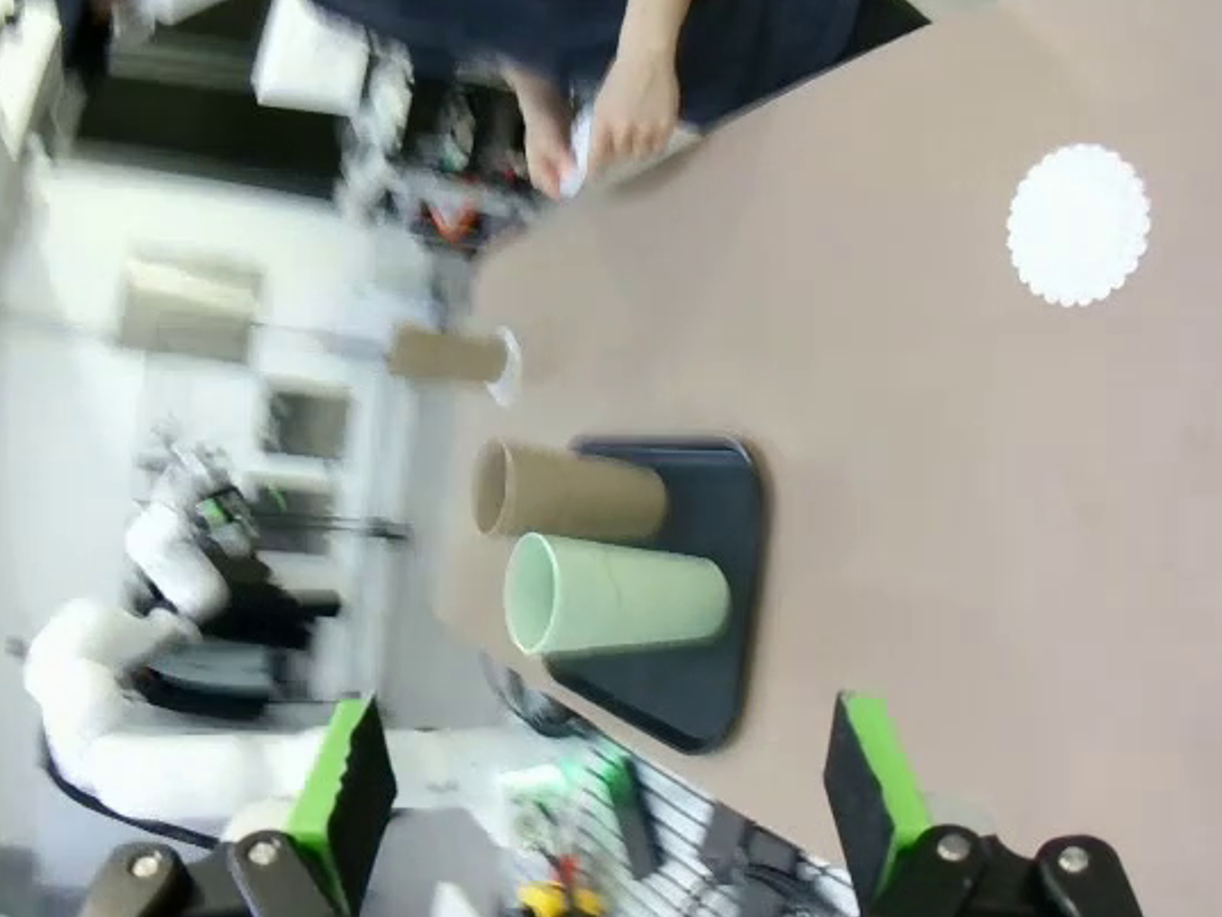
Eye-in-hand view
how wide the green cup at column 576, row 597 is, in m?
I'd say 0.076 m.
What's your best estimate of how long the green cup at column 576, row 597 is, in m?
0.177 m or so.
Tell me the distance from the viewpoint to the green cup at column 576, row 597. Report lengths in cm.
56.2 cm, roughly.
